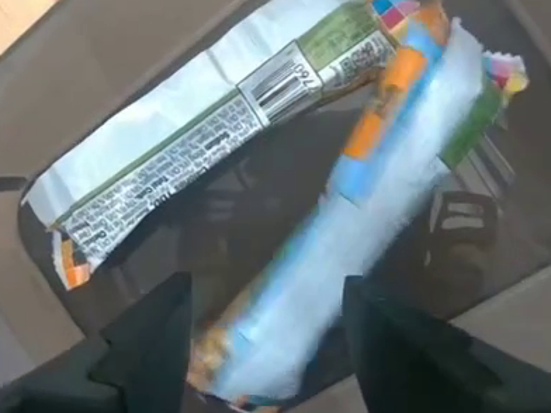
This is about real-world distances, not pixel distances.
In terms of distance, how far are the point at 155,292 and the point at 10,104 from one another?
0.115 metres

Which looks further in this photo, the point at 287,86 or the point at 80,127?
the point at 80,127

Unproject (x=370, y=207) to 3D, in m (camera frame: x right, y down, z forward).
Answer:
(0.024, 0.000, 0.123)

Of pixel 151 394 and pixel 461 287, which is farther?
pixel 461 287

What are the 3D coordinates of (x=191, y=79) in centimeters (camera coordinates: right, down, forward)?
(-2.3, -3.5, 12.4)

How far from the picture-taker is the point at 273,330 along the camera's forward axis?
12.9 cm

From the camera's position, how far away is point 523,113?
13.6cm

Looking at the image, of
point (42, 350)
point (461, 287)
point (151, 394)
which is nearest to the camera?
point (151, 394)

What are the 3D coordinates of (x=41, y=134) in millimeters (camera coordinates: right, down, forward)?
(-85, -26, 158)

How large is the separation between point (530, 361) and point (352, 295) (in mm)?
81

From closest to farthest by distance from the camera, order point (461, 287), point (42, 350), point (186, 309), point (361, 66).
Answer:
point (186, 309) < point (361, 66) < point (461, 287) < point (42, 350)

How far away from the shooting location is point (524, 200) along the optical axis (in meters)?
0.140

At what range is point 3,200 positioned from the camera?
16.2 centimetres

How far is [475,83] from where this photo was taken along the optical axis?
0.120 meters

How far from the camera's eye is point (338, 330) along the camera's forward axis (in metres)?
0.143

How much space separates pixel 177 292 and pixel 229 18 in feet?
0.320

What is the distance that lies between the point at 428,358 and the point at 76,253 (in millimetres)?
105

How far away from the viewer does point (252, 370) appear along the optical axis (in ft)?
0.430

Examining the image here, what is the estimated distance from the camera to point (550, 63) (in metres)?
0.135

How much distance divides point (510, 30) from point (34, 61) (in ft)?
0.501

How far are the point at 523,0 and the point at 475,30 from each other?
0.046 feet

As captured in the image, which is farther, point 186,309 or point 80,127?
point 80,127

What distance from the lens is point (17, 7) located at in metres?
0.154
